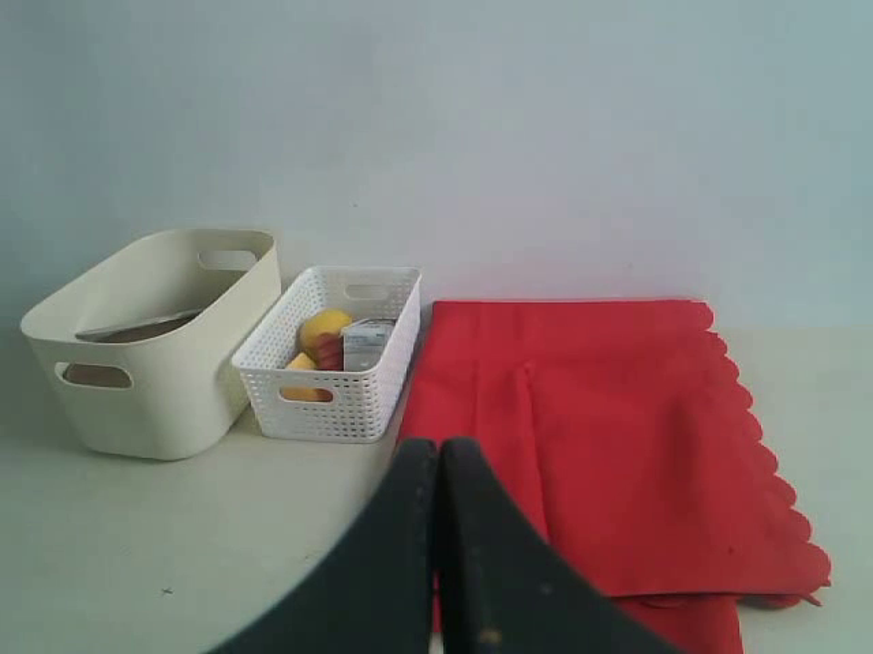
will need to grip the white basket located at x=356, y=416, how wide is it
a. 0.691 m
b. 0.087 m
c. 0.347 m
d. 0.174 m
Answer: d. 0.174 m
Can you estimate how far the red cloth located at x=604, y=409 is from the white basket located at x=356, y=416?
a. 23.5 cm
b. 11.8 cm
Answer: a. 23.5 cm
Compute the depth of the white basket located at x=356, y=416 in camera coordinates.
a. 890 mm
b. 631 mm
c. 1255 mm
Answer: b. 631 mm
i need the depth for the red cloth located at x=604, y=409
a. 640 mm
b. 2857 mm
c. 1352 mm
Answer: a. 640 mm
